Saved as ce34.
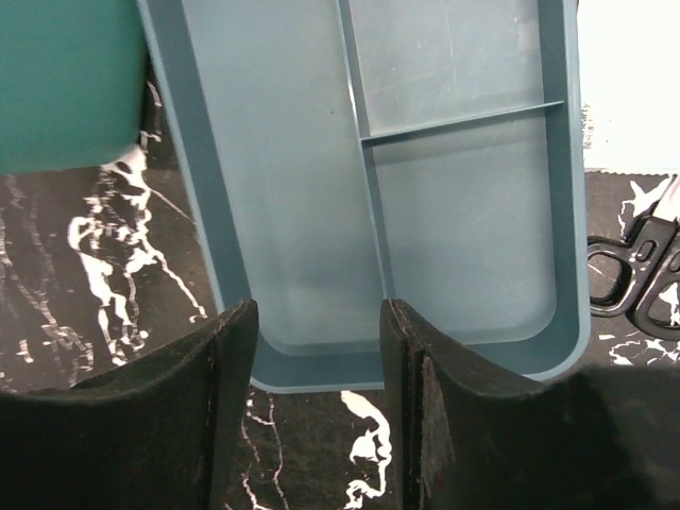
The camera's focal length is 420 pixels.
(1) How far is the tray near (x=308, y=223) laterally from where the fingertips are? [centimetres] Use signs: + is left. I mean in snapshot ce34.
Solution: +0.6
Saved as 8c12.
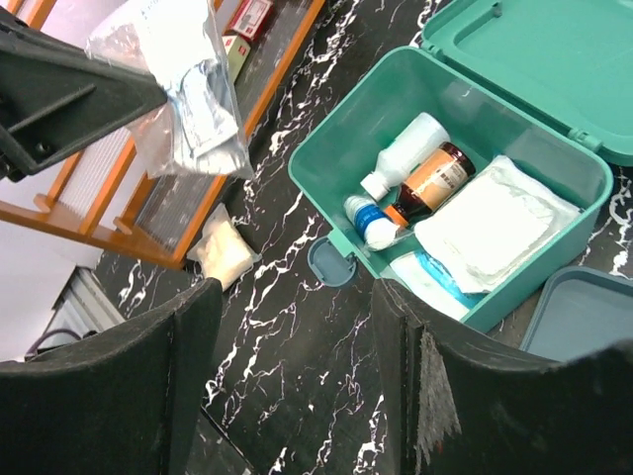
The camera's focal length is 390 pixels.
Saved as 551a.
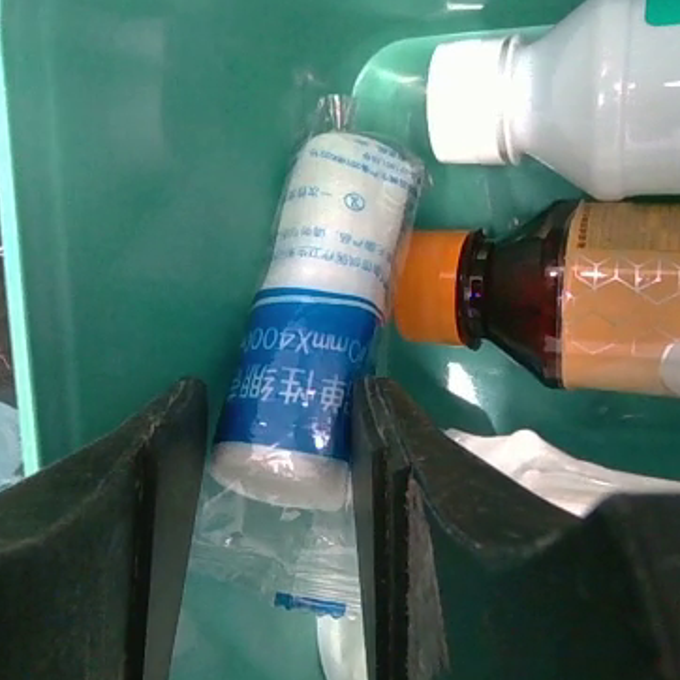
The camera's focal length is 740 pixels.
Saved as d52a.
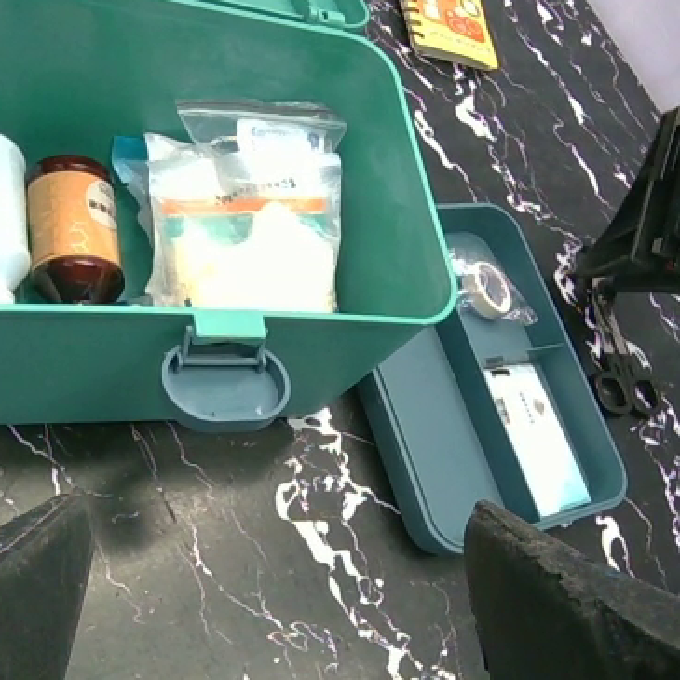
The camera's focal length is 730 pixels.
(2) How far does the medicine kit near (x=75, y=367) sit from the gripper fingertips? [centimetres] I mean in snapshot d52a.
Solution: 16.5
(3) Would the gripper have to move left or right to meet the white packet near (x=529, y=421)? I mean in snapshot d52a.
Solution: right
